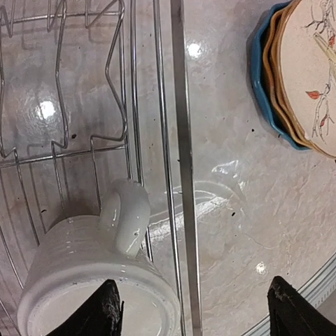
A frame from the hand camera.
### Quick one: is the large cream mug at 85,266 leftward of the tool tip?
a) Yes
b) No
a

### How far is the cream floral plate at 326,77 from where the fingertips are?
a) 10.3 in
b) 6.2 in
a

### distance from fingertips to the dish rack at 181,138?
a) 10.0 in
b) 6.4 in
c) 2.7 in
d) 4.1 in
b

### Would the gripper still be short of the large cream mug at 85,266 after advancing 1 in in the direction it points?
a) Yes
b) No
b

